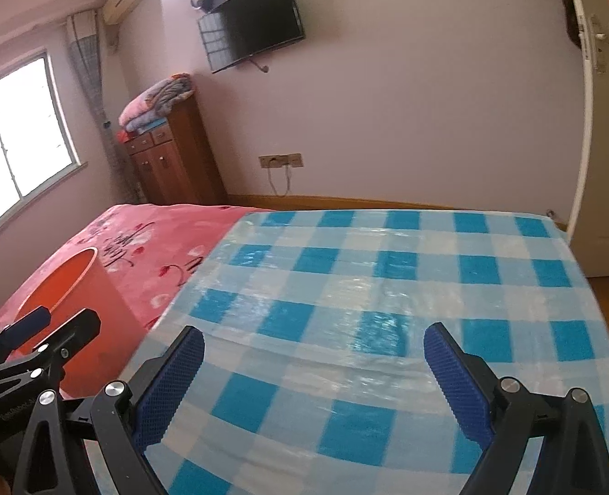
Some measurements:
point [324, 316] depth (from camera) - 0.32 m
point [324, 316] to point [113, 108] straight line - 3.04 m
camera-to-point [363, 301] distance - 0.32 m
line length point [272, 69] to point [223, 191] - 1.12 m
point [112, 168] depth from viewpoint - 2.29 m
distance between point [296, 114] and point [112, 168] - 2.04 m
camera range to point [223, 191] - 2.24 m
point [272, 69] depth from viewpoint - 1.41 m
